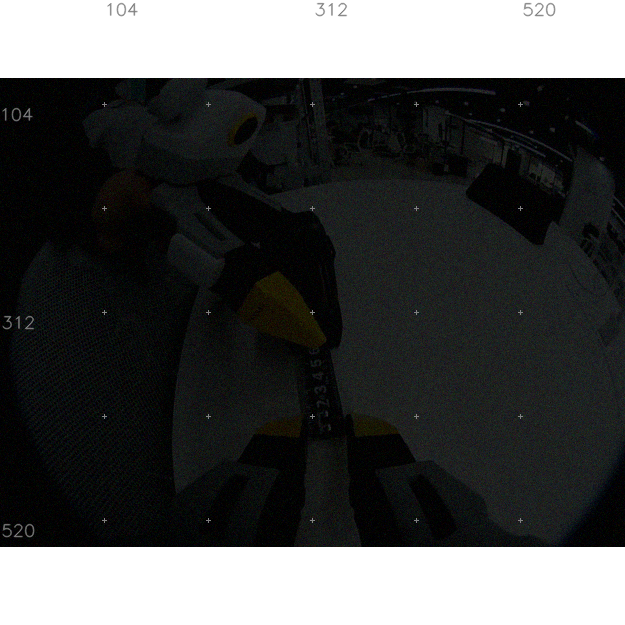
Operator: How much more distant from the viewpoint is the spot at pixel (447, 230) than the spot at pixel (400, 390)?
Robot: 4.7 inches
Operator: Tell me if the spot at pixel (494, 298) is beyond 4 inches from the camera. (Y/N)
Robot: Y
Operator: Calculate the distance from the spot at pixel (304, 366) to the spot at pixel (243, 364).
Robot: 2.2 inches
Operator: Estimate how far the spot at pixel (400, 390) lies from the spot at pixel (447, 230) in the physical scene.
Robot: 10.1 inches
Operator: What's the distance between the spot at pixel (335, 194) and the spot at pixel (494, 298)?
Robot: 13.4 inches
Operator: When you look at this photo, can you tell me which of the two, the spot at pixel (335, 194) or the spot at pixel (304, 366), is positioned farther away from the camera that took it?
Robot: The spot at pixel (335, 194)
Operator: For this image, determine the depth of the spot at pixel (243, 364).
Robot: 6.2 inches
